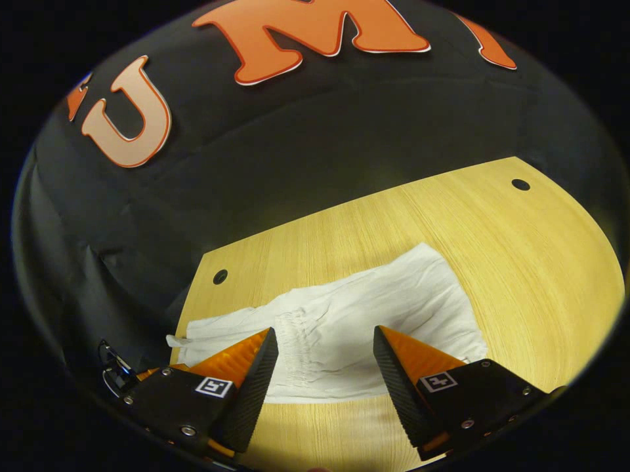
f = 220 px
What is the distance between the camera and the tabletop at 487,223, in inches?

12.3 inches

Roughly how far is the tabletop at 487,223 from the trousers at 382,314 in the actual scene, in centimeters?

29.6 centimeters

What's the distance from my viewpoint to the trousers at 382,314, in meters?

0.269 meters

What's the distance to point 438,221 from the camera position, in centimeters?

37.2 centimeters

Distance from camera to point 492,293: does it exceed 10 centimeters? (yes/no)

yes

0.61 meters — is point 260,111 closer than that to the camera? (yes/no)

yes

